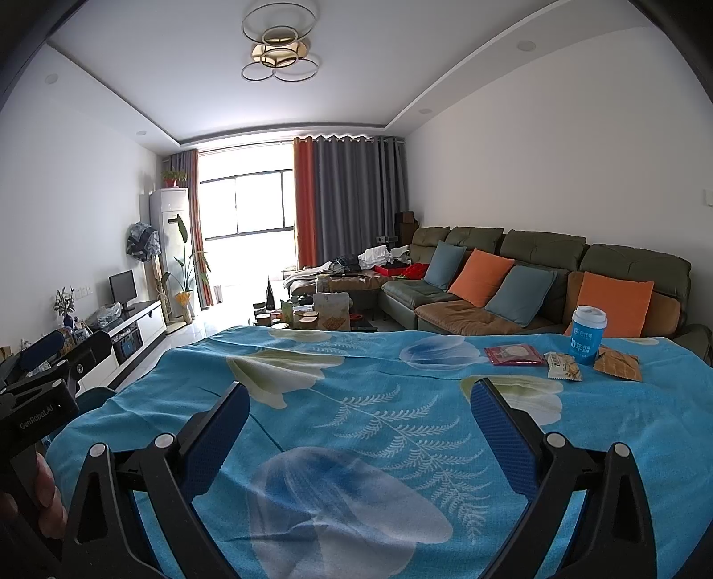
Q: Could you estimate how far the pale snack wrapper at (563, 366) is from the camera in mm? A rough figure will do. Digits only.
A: 260
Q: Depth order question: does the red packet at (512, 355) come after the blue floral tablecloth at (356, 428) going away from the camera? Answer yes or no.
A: Yes.
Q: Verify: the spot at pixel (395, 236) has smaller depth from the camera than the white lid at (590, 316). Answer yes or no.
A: No.
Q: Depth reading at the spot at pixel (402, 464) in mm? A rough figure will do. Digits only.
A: 174
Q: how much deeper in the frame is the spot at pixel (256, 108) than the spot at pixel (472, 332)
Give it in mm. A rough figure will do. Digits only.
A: 853
